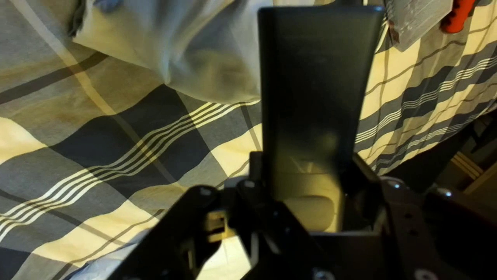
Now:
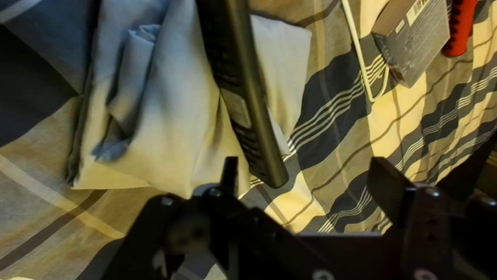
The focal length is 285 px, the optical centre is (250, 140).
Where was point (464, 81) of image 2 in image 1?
[452, 64]
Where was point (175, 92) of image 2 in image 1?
out of view
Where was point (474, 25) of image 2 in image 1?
[476, 7]
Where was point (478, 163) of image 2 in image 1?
[443, 158]
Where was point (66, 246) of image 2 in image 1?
[60, 103]
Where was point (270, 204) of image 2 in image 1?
[250, 129]
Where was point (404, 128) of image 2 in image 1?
[386, 94]
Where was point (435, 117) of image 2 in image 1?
[417, 92]
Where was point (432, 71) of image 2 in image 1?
[427, 43]
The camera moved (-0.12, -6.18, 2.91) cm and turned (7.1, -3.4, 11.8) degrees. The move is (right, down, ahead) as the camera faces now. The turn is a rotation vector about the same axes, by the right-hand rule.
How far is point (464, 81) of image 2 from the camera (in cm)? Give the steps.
Match in image 1: (452, 64)
Lens distortion: small
Without the rotation = (452, 64) rotated by (-7.1, 3.4, -11.8) degrees = (454, 57)
Parallax in y = 57 - 81 = -24 px
Pixels from centre = 57 - 140 = -83 px
Depth = (focal length · move down - pixels from centre · move ahead) / parallax = (285 · (-6.18) - (-83) · 2.91) / (-24) = (-1761.3 - (-241.53)) / (-24) = -1519.77 / (-24) = 63.3 cm
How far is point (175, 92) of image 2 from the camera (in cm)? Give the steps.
Match in image 1: out of view, so can't triangulate
Depth by eye ≈ 20.5 cm
